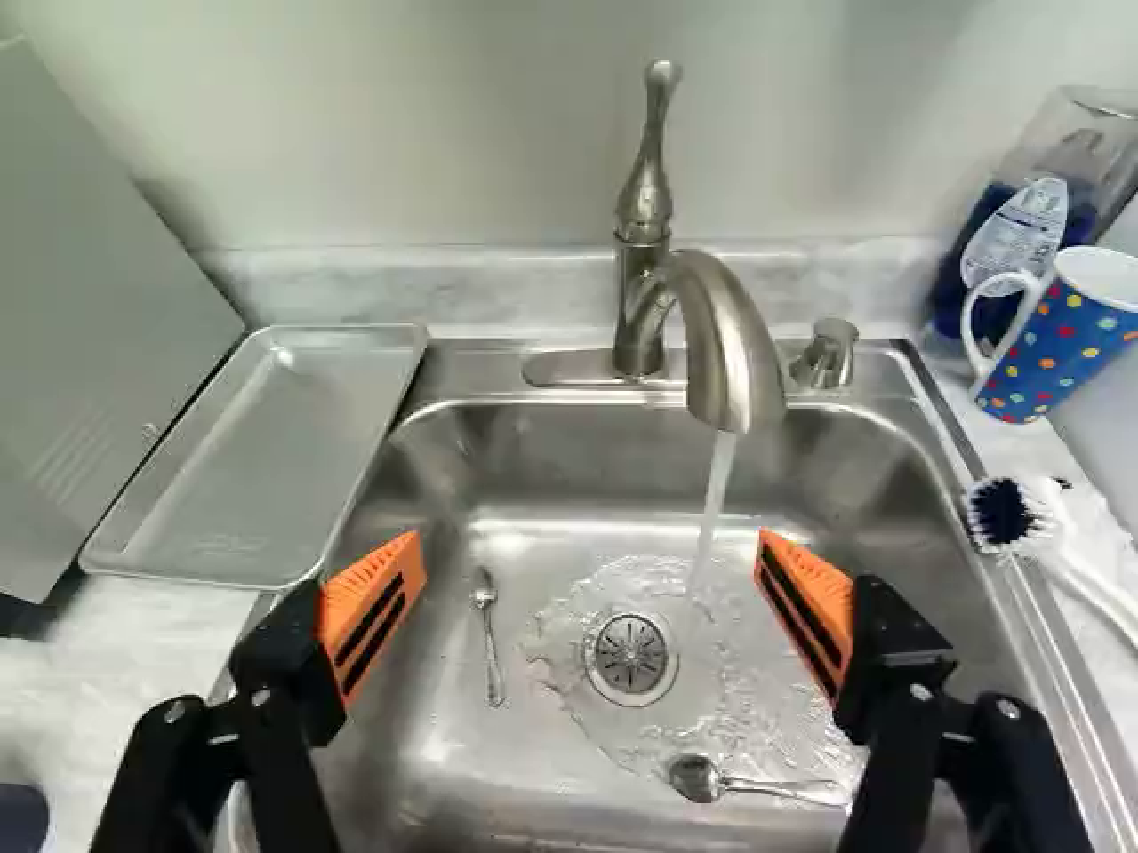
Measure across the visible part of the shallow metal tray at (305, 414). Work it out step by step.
Actual size ≈ 32.4 cm
Edge pixels: (182, 580), (373, 325)
Size in the image = √((373 − 182)² + (580 − 325)²) = 319 px
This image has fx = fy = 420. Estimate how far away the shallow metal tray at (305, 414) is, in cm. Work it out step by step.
Depth = focal length × actual size / size in the image = 420 × 32.4 / 319 = 42.7 cm
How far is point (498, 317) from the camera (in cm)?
52.7
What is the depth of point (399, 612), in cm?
16.3
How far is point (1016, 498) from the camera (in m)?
0.314
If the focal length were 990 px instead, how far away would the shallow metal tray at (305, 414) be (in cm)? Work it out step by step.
Depth = focal length × actual size / size in the image = 990 × 32.4 / 319 = 100.6 cm
